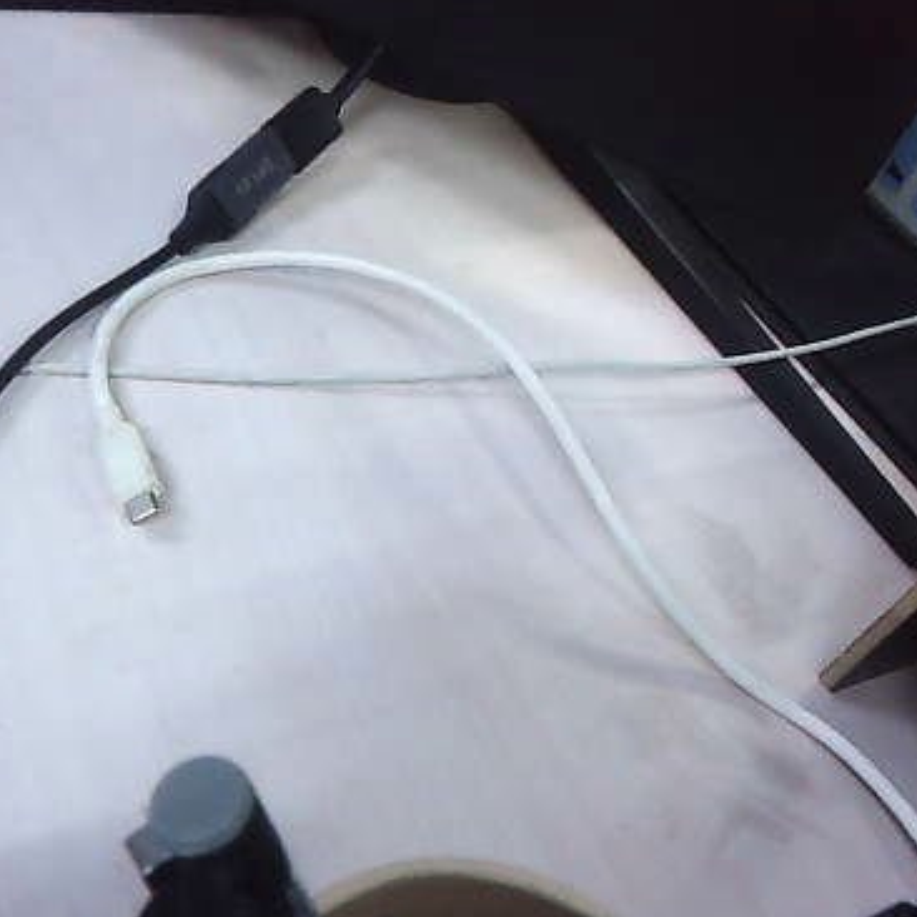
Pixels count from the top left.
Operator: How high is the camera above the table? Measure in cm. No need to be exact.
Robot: The camera is 24 centimetres above the table.
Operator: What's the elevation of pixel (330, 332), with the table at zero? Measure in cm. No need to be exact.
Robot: Relative to the table, the height of pixel (330, 332) is 0 centimetres.
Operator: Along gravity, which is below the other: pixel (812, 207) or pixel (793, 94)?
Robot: The one that's lower is pixel (812, 207).
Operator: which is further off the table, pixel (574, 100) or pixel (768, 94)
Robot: The one that's higher is pixel (768, 94).
